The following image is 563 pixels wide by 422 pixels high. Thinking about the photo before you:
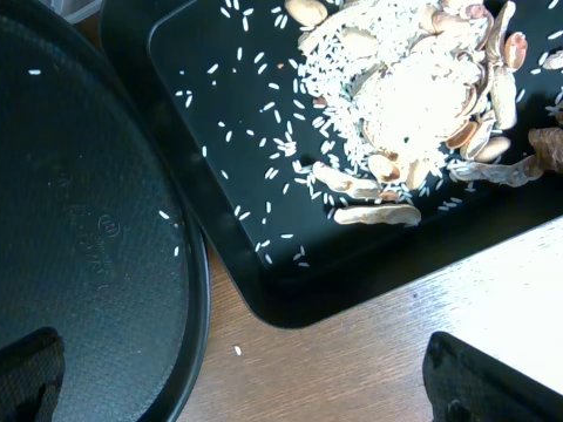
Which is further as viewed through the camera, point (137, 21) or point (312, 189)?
point (312, 189)

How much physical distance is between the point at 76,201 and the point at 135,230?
4.0cm

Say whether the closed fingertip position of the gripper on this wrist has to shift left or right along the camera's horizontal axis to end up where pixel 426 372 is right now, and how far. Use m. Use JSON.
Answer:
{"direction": "right", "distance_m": 0.046}

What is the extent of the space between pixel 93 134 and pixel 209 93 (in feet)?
0.237

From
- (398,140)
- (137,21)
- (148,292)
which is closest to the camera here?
(137,21)

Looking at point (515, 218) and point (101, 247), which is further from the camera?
point (101, 247)

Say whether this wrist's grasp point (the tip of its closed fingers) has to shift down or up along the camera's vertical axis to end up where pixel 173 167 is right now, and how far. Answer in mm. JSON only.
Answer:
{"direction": "up", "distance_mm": 57}

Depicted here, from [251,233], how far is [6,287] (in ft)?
0.551

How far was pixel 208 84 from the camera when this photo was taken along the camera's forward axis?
20.7cm

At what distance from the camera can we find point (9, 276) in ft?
0.759

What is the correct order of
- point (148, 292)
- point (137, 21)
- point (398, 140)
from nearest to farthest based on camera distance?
point (137, 21)
point (398, 140)
point (148, 292)

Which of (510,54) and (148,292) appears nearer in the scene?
(510,54)

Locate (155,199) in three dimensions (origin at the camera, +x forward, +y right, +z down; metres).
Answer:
(0.220, -0.075, -0.007)

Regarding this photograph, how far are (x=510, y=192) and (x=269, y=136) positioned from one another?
13.5 cm

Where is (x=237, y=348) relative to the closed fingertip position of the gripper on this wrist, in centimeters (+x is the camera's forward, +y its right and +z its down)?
(15.5, -1.9, 5.6)

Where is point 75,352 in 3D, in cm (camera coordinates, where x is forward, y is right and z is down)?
(24.4, -14.0, 9.6)

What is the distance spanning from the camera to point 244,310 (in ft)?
0.797

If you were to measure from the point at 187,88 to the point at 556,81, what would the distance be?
0.194 meters

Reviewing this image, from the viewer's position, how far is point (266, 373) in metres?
0.254

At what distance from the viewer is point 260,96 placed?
209 millimetres

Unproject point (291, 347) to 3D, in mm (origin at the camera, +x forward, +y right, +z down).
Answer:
(250, 6, 89)

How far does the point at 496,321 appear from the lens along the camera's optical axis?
0.247 meters

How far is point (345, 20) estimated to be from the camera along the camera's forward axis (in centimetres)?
20.0

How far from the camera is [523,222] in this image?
7.74 inches

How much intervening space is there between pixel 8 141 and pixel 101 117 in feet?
0.202

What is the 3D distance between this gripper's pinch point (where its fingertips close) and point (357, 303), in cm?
11.4

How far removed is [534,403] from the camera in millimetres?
65
